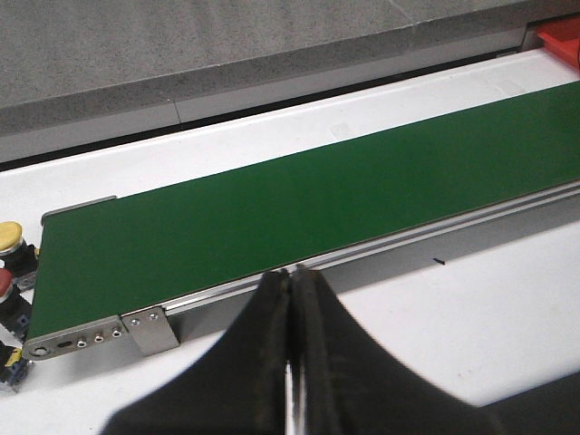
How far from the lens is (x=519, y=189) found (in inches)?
17.34

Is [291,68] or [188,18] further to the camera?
[188,18]

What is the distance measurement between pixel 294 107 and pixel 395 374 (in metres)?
0.658

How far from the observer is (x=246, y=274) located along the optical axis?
396 mm

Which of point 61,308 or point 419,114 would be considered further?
point 419,114

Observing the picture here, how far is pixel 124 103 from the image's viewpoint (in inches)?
24.77

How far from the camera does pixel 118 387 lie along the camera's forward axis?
40.4cm

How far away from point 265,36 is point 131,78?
205mm

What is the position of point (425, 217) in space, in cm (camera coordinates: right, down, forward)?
(12.9, 1.9, 42.5)

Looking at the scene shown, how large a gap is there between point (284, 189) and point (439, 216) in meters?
0.157

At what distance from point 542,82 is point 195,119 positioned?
54.0cm

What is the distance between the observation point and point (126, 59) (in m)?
0.651

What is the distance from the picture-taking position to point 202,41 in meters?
0.677

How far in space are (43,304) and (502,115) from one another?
0.519 metres

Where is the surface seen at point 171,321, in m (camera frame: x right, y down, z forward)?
(-0.119, 0.124, 0.447)

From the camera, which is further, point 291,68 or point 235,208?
point 291,68

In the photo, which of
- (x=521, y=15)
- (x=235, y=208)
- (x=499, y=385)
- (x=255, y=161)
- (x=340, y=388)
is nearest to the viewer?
(x=340, y=388)

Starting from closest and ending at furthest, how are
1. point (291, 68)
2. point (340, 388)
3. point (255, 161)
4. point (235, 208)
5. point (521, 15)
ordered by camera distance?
point (340, 388)
point (235, 208)
point (255, 161)
point (291, 68)
point (521, 15)

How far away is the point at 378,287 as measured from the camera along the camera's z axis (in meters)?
0.457

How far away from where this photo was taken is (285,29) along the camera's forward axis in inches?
26.87

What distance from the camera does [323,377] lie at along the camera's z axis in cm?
7.1

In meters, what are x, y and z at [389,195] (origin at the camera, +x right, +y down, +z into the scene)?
(0.100, -0.002, 0.451)

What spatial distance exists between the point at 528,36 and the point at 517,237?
1.447 feet
